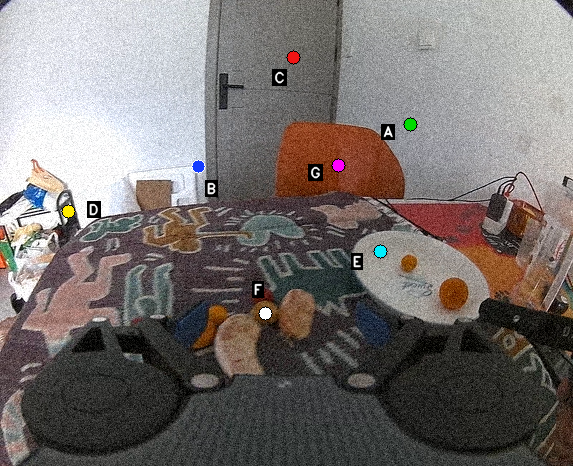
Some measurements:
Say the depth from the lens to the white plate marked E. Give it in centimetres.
about 38 centimetres

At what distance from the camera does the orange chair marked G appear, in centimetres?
about 89 centimetres

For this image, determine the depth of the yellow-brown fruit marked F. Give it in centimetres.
about 28 centimetres

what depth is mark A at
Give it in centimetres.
about 108 centimetres

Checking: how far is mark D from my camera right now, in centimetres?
about 137 centimetres

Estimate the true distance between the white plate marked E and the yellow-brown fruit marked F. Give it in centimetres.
about 21 centimetres

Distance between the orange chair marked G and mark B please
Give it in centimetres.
about 108 centimetres

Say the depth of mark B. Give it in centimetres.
about 164 centimetres

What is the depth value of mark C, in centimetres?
about 145 centimetres

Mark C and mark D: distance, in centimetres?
about 183 centimetres

